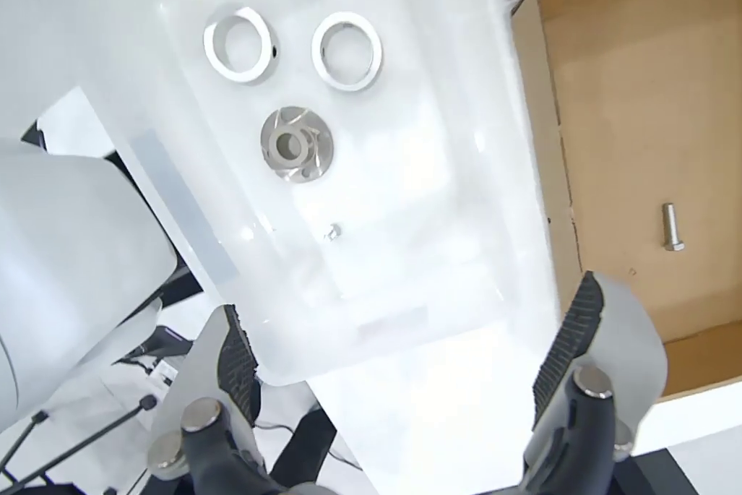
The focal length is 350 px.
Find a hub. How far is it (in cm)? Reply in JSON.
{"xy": [298, 144], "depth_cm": 25.7}
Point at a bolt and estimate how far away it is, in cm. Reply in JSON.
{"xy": [672, 225], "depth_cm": 28.3}
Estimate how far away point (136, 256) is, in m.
0.348
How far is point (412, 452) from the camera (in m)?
0.415
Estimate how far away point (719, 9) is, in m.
0.222
